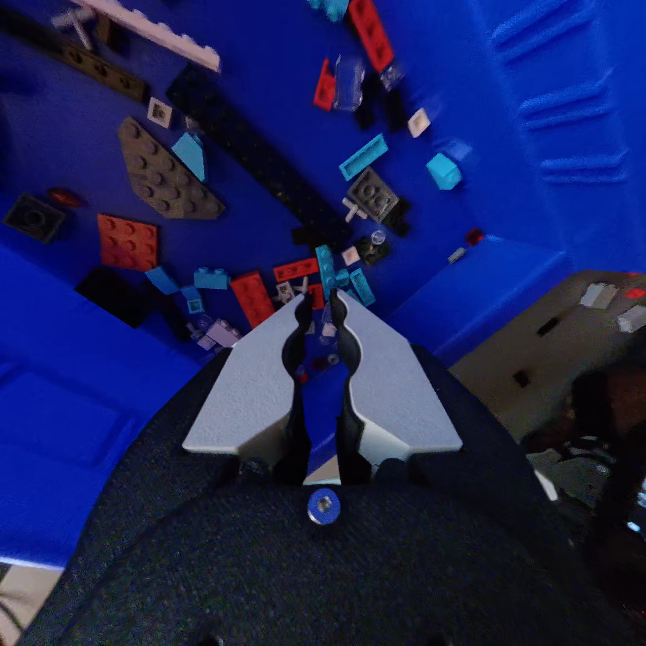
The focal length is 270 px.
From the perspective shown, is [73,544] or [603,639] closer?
[603,639]

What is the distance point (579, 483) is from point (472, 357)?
0.386 ft

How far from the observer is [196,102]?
4.29 inches

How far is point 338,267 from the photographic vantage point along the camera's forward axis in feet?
0.522

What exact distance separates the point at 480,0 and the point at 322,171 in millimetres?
75

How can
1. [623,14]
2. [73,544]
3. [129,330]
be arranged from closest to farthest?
[623,14]
[73,544]
[129,330]

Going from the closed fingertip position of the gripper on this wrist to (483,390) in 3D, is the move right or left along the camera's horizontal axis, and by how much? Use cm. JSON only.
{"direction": "right", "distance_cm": 14.0}

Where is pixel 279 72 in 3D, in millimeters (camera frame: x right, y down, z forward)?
(-18, -107, 116)

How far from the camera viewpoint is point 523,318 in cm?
20.7

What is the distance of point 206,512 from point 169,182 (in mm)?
132

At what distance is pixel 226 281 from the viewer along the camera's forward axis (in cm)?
14.3

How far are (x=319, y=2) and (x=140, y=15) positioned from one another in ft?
0.214

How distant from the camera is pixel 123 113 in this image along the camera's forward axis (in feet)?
0.370

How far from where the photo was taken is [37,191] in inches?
4.68

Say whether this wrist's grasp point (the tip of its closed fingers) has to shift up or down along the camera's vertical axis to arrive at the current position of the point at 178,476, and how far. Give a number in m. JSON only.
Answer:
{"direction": "down", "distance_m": 0.049}

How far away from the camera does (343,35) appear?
0.371ft

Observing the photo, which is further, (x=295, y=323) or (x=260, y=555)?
(x=295, y=323)

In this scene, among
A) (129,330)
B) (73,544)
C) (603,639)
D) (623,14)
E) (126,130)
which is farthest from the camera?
(129,330)

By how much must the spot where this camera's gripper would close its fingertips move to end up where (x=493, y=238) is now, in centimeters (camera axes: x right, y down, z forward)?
(9.9, -3.3, 0.6)

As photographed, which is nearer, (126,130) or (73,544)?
(73,544)

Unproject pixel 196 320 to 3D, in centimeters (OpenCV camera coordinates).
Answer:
(-7.4, -0.1, 15.8)

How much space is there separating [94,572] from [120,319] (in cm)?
12.7

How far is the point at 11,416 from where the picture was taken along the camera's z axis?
0.301 feet

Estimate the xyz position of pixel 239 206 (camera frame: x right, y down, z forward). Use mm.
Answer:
(-42, -58, 136)

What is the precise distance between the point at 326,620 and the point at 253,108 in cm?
16.2

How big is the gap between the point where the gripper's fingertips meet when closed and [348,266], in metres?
0.024

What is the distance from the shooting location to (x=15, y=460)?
86mm
